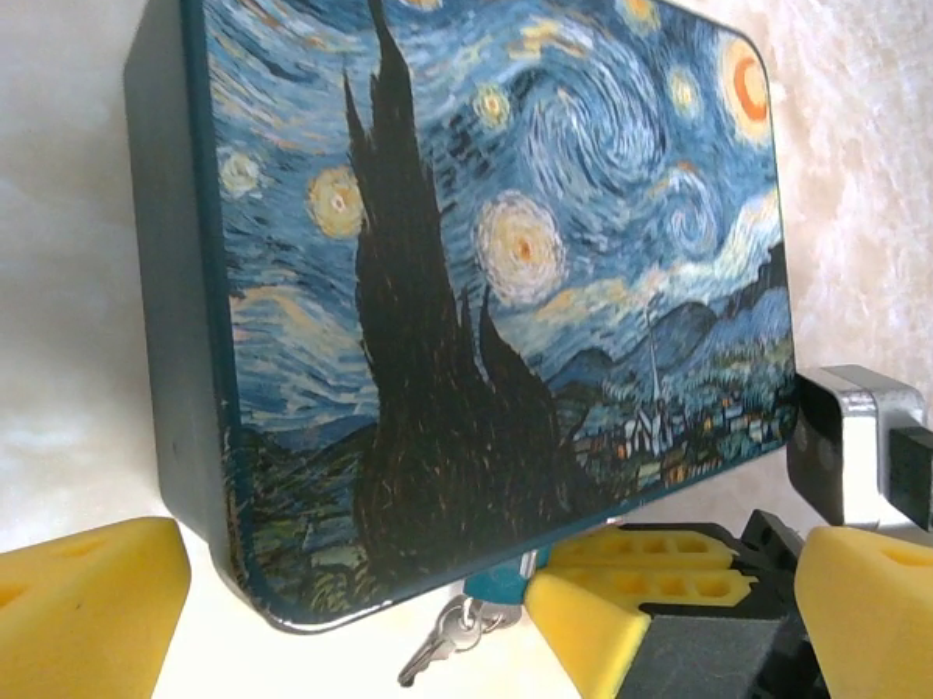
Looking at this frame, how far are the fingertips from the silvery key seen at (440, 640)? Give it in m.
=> 0.120
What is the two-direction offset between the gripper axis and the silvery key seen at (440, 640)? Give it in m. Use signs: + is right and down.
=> (-0.017, 0.102)
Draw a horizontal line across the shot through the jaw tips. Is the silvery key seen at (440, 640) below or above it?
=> below
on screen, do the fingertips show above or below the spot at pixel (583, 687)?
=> above
